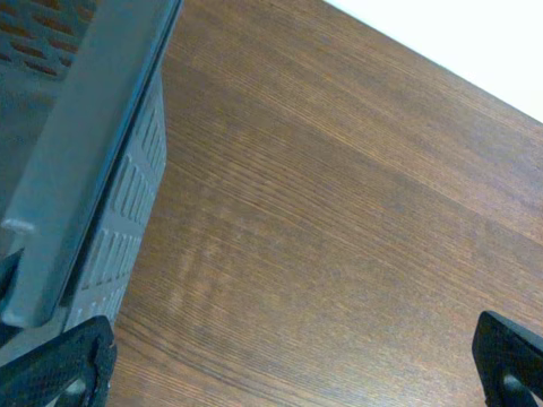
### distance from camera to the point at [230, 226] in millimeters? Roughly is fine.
370 millimetres

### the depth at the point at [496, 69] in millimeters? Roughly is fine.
402 millimetres

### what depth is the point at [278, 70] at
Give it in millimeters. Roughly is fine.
403 millimetres

